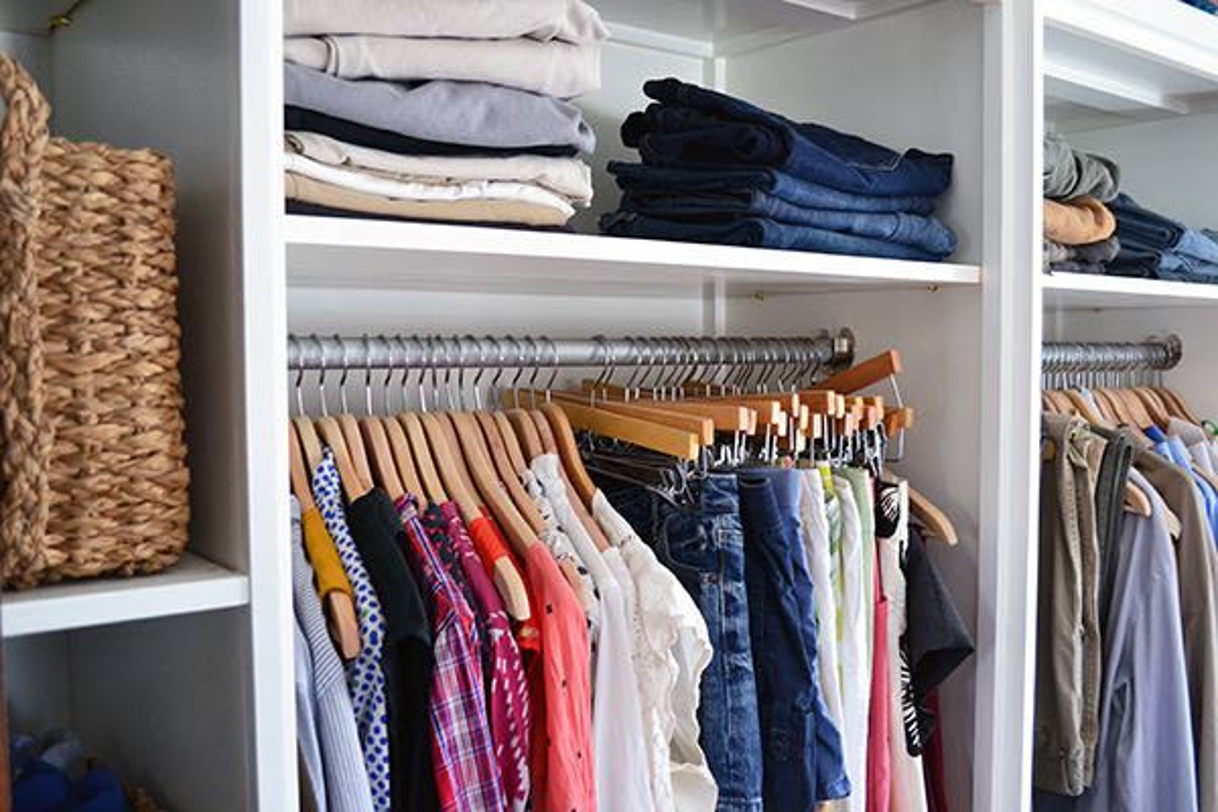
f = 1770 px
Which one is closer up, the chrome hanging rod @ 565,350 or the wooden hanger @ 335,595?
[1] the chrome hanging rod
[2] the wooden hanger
[2] the wooden hanger
